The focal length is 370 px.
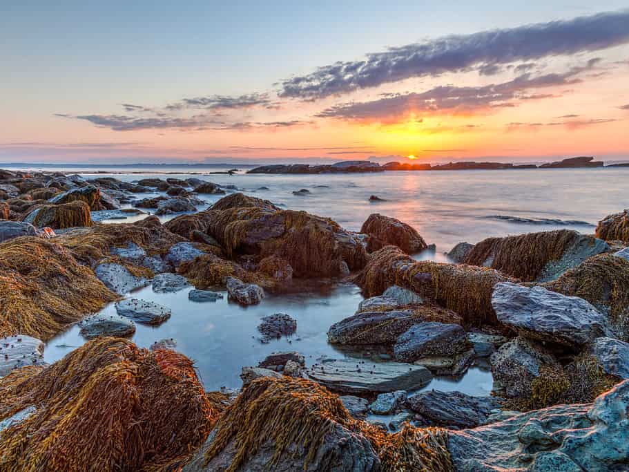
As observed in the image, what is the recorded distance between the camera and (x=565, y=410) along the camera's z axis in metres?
2.10

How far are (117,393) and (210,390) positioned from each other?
1505 mm

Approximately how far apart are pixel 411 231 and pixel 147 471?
411 inches

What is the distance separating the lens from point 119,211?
671 inches

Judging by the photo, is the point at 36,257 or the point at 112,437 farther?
the point at 36,257

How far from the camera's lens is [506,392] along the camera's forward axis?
3811 mm

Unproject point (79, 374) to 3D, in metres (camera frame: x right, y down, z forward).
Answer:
(-1.73, 1.02, 2.70)

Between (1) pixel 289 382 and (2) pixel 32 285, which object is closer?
(1) pixel 289 382

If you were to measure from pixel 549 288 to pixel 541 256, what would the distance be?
235 cm

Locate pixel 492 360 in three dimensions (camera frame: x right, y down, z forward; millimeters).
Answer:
(2064, 1440, 4342)

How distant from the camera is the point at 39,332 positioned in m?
4.88

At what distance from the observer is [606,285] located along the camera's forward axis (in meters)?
5.08

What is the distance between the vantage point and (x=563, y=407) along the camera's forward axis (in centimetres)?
215

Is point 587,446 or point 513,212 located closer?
point 587,446

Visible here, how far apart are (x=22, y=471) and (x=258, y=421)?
1.38m

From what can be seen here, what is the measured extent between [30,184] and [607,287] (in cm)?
2917

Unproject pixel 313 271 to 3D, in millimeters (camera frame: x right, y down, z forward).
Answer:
(-17, 836, 8844)

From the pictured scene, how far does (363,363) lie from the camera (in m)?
4.40

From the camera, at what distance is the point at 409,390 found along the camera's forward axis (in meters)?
3.94

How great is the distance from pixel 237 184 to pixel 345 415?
154 feet

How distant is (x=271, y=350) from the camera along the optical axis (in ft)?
15.9

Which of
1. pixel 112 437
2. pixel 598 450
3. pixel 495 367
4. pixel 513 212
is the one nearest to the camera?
pixel 598 450

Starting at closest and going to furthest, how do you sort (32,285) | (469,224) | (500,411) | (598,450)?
(598,450), (500,411), (32,285), (469,224)
